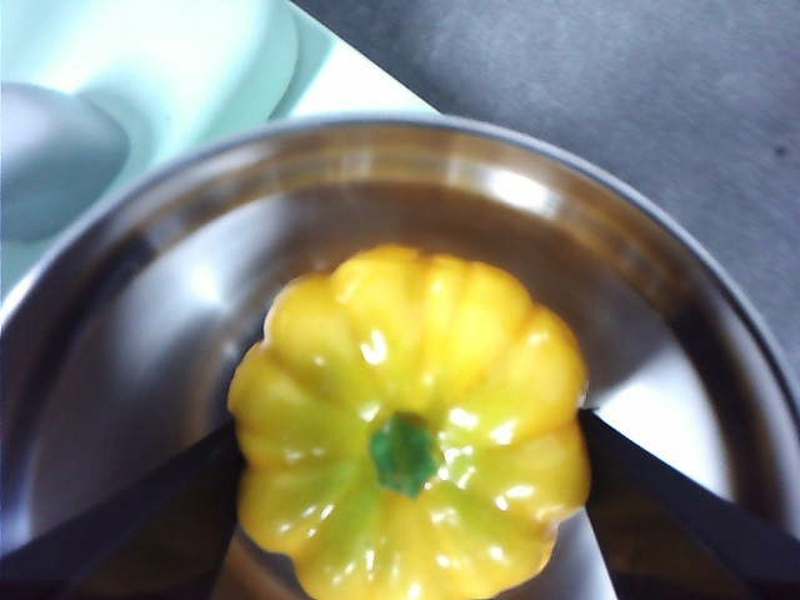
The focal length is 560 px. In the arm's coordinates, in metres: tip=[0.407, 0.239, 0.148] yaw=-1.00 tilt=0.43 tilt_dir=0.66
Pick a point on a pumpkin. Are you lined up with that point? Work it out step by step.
Pumpkin: at (410, 418)
Spot straight below the gripper: (414, 433)
Gap right in the image: about 0.000 m
Gap up in the image: about 0.007 m
Image right, in the arm's axes = (cos(yaw), sin(yaw)) = (cos(-1.00), sin(-1.00)) = (0.540, -0.841)
Image up, in the arm's axes = (-sin(yaw), cos(yaw)) = (0.841, 0.540)
Move = gap right * image right + gap up * image up = 0.000 * (0.540, -0.841) + 0.007 * (0.841, 0.540) = (0.006, 0.004) m
Goal = tip + move = (0.407, 0.239) + (0.006, 0.004) = (0.413, 0.243) m
Length of the move = sqrt(0.006^2 + 0.004^2) = 0.007 m
Lined up (within 0.02 m)? 0.007 < 0.02, so yes
